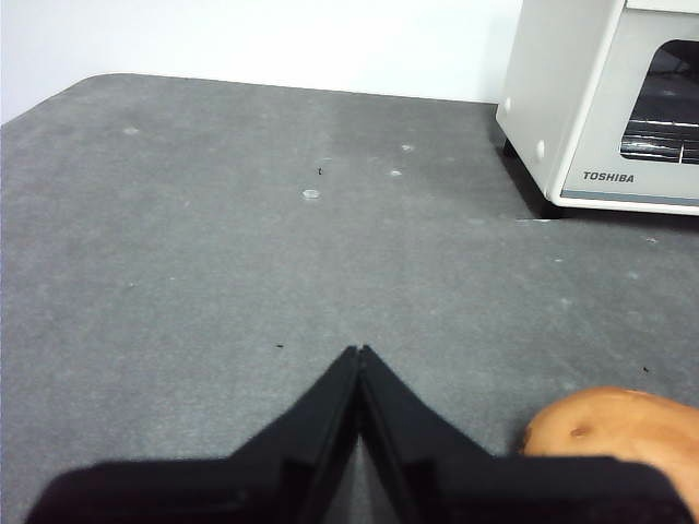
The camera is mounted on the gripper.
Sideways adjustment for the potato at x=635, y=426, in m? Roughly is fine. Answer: 0.11 to the right
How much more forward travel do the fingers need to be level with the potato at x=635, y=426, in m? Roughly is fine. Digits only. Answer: 0.06
